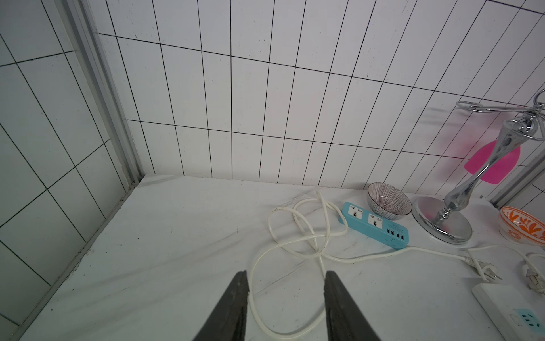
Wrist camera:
To grasp the power strip at [381, 229], what opening width is needed in metres?
0.053
From this vantage point, how far off is the power strip at [381, 229] in metres?
0.447
